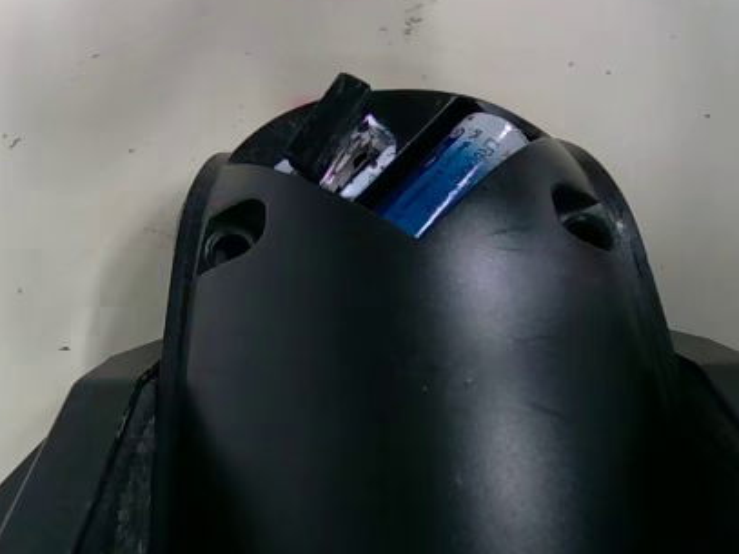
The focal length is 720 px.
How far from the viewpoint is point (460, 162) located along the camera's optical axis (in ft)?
0.311

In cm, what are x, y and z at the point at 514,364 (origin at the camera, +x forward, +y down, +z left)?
(7.7, 0.9, -1.5)

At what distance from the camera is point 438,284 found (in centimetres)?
8.0

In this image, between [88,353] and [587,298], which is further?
[88,353]

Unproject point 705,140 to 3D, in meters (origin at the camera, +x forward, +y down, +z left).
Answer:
(0.120, -0.023, -0.056)

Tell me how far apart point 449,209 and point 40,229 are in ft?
0.227

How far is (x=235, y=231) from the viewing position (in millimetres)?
87

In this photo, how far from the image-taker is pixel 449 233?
83mm

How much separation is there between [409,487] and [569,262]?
32 mm

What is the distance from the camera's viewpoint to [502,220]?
85 mm

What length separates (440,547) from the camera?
0.069 m

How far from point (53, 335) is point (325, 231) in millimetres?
49

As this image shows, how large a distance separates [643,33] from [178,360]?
4.11 inches

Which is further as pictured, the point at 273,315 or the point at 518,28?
the point at 518,28

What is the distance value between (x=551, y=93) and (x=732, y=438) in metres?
0.073

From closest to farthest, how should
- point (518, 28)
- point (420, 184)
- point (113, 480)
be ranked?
point (113, 480)
point (420, 184)
point (518, 28)

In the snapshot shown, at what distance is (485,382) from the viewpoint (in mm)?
76

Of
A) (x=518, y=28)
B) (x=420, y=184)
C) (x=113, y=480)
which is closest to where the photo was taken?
(x=113, y=480)

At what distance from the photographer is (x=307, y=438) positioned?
0.072 m

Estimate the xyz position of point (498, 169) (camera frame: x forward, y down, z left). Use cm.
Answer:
(9.0, -1.3, -1.6)

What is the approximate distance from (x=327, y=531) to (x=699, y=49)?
11.0 cm

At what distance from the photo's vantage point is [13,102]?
12.8 cm
